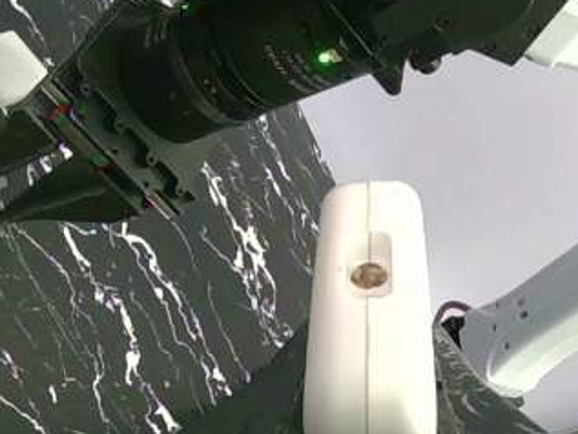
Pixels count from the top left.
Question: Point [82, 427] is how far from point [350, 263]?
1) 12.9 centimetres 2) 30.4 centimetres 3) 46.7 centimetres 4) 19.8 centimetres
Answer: 2

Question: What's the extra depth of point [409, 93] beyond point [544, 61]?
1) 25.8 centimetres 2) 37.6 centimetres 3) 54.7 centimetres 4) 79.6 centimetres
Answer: 3

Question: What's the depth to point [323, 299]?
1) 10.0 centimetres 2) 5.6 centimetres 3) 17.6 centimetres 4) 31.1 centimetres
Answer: 1

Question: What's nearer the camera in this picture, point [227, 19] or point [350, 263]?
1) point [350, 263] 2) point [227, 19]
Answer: 1

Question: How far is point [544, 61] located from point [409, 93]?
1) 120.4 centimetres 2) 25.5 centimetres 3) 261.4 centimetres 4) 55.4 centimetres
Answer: 4

